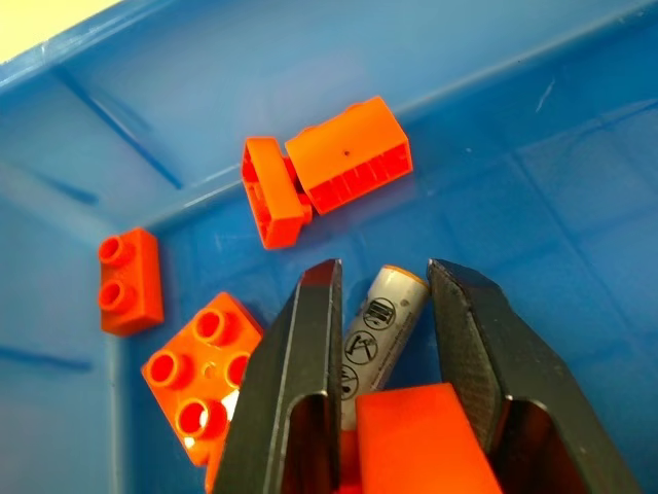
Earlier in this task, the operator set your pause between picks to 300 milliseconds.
Q1. How far is the orange brick at <422, 437> away from the point at <257, 273>, in centimeters? Answer in JSON.
A1. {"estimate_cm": 7.5}

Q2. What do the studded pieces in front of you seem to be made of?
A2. Plastic

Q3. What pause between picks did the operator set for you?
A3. 300 milliseconds

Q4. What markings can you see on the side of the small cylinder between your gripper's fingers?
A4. It has a row of black circular symbols printed on a pale background.

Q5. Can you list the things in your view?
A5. Orange toy bricks, a battery, a blue bin and dark gripper fingers

Q6. For this image, determine the depth of the orange brick at <422, 437>. [centimeters] Answer in JSON.
A6. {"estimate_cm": 6.1}

